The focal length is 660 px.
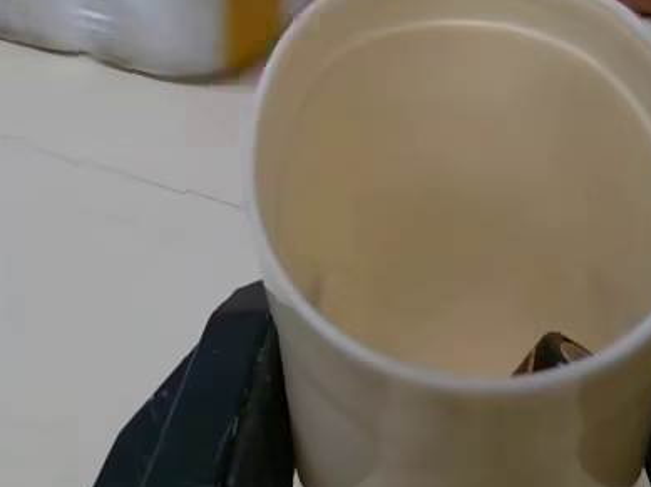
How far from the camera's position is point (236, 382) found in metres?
0.067

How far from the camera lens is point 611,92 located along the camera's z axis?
7.1 cm

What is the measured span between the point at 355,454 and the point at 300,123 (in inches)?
1.49

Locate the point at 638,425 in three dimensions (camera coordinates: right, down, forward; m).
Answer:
(0.033, 0.020, 0.068)

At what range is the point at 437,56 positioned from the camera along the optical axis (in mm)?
78

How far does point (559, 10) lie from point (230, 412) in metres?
0.055

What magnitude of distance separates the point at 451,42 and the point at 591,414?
45mm

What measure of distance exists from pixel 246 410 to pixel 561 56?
52 millimetres

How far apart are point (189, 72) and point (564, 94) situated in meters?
0.259

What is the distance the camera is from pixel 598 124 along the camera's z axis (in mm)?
75

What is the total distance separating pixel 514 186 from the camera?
9.0cm

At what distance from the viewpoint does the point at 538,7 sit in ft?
0.237

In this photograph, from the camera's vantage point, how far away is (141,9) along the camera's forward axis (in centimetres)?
29.2

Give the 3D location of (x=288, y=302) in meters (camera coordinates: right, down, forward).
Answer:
(-0.003, 0.006, 0.064)

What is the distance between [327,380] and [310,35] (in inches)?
1.49

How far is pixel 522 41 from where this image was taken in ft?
0.244

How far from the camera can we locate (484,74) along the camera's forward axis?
79 millimetres

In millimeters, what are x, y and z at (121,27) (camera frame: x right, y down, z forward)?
(-91, -98, 305)
